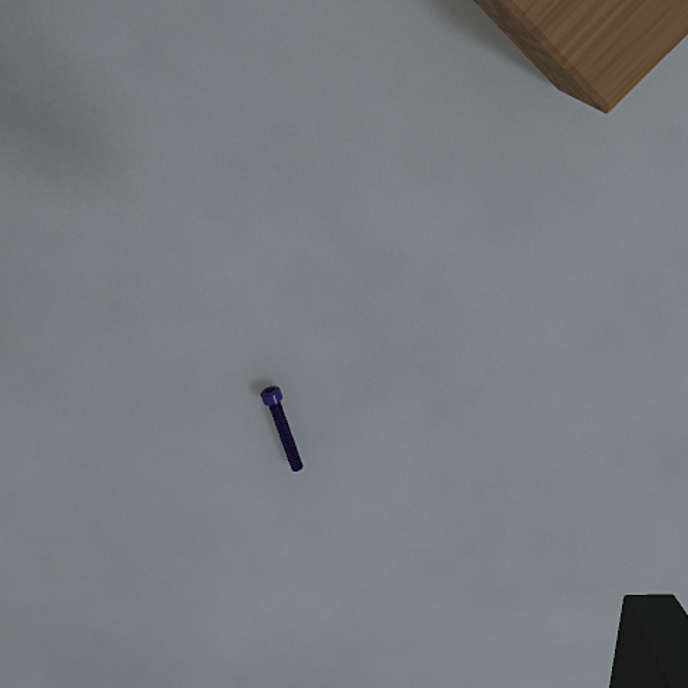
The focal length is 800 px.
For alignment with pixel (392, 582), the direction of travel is right.
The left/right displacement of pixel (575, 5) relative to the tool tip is 0.058 metres to the right.
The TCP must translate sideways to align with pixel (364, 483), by 0.019 metres to the right.
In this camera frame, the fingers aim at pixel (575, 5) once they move up.
